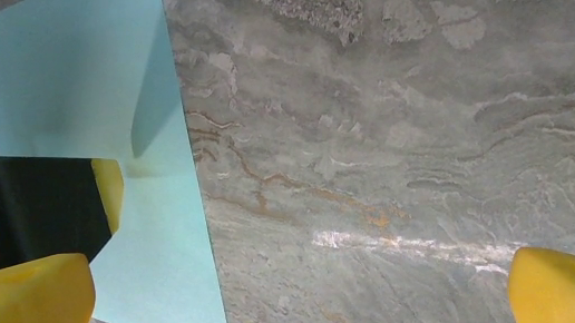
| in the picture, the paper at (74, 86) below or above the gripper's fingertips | above |
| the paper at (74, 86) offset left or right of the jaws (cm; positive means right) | -12 |
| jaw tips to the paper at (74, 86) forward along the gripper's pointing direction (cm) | 15 |
